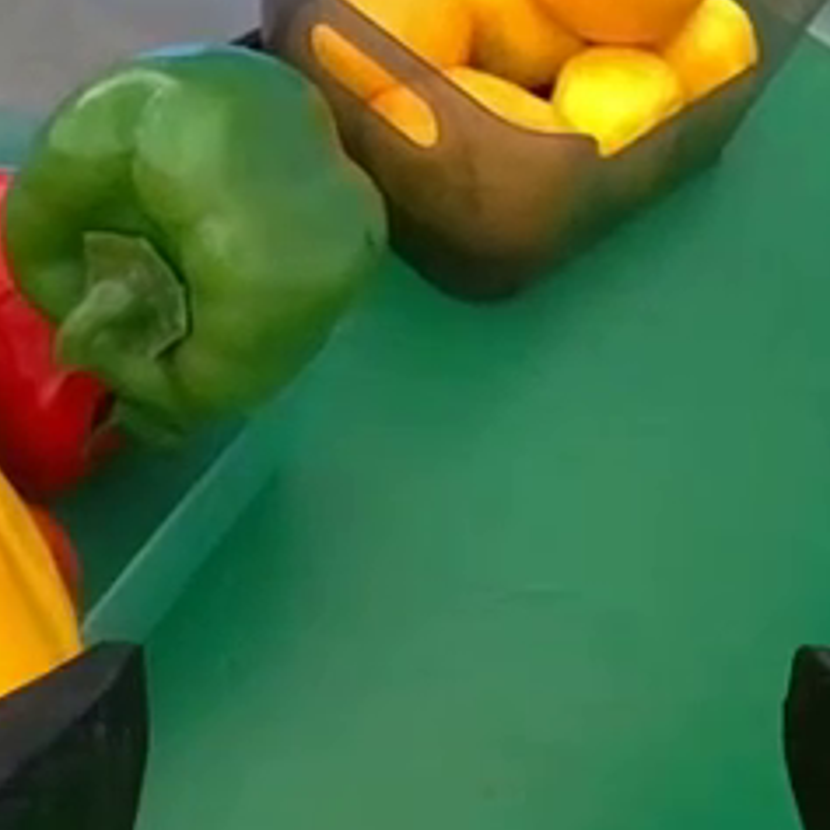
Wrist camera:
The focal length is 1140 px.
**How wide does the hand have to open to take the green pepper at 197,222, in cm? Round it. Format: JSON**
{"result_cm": 7}

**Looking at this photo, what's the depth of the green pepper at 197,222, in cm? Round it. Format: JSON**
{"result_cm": 22}

